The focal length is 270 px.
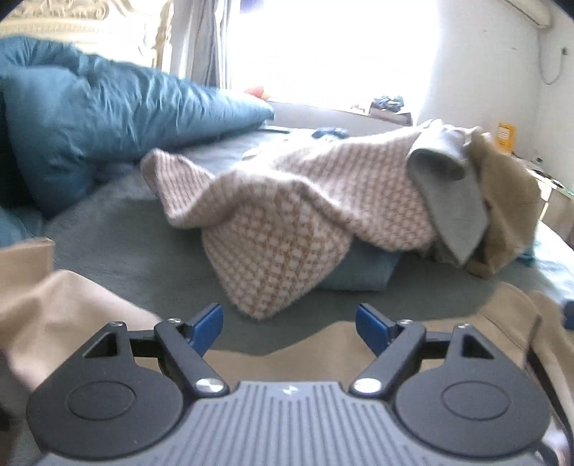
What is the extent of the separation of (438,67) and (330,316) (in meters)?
2.199

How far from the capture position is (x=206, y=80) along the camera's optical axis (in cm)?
163.9

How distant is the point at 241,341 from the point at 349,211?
16.1 cm

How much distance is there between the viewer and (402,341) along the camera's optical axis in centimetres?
8.3

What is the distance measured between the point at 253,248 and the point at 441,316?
234 millimetres

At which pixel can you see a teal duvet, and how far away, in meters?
(89, 118), 0.372 meters

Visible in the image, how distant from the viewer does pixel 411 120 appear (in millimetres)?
1836

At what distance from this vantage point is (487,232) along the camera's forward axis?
0.347m

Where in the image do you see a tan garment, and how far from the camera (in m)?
(509, 215), 0.323 m

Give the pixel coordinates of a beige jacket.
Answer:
(316,344)

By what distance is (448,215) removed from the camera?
302 mm

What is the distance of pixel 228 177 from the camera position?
0.849ft

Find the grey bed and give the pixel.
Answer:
[117,247]

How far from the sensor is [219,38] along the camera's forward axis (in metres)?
1.474

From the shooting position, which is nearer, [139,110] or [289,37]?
[139,110]

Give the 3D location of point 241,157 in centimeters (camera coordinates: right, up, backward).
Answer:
(-12.8, 23.9, -69.9)

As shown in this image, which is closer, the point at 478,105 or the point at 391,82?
the point at 478,105

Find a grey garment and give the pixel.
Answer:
(452, 204)

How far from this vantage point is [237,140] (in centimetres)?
91.4

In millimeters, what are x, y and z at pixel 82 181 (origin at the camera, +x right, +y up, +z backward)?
(-420, 130, -414)

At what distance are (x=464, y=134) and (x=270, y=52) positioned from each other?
216.9 cm

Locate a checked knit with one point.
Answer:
(287, 222)

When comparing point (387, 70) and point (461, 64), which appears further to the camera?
point (387, 70)
